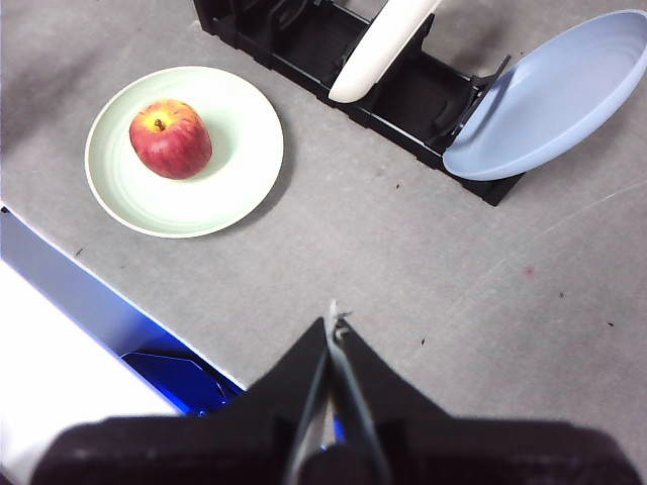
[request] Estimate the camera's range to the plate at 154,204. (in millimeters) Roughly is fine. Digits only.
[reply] 466
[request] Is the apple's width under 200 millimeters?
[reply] yes
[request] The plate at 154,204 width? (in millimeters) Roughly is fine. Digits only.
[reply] 198
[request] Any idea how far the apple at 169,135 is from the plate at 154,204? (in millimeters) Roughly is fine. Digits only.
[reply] 82
